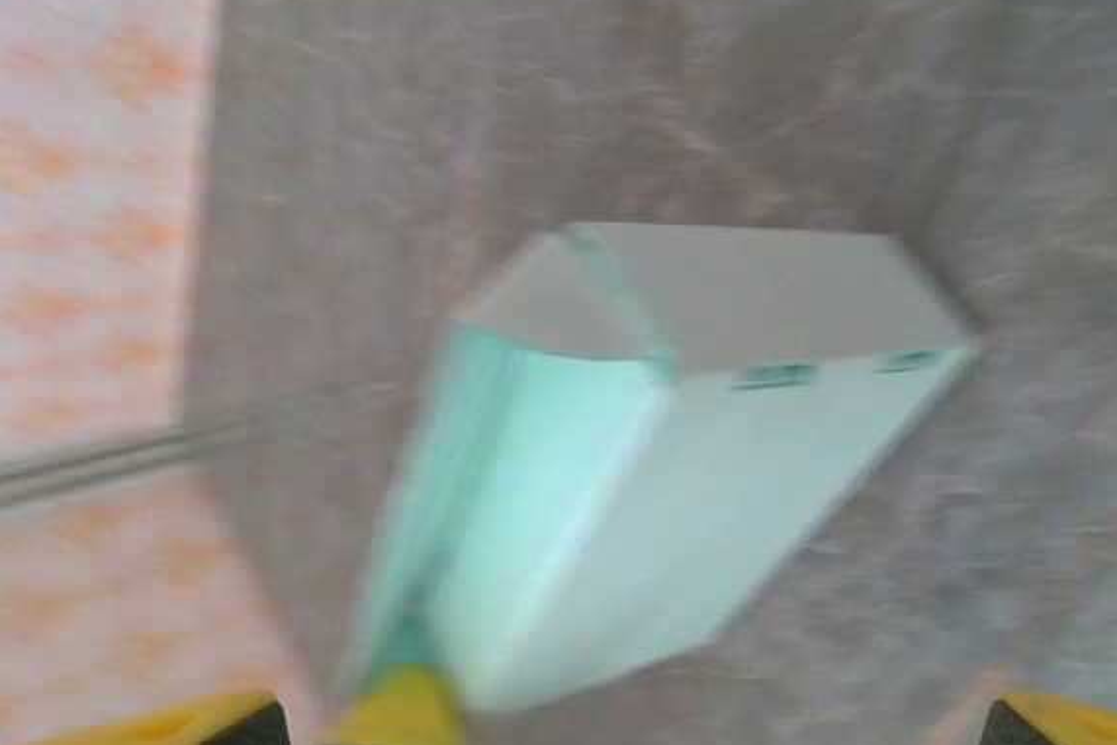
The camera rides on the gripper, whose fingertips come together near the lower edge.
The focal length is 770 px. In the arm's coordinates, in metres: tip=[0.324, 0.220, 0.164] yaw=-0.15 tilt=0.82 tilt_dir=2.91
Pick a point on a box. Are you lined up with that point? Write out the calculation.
Box: pixel (662, 464)
Spot straight below the gripper: (1066, 424)
Offset right in the image ≈ -0.049 m
Offset up in the image ≈ 0.002 m
Image right, in the arm's axes = (cos(yaw), sin(yaw)) = (cos(-0.15), sin(-0.15)) = (0.989, -0.149)
Image up, in the arm's axes = (-sin(yaw), cos(yaw)) = (0.149, 0.989)
Move = offset right * image right + offset up * image up = -0.049 * (0.989, -0.149) + 0.002 * (0.149, 0.989) = (-0.048, 0.009) m
Goal = tip + move = (0.324, 0.220) + (-0.048, 0.009) = (0.276, 0.229) m
Distance to move = sqrt((-0.048)^2 + 0.009^2) = 0.049 m
Lined up (within 0.02 m)? 0.049 >= 0.02, so no
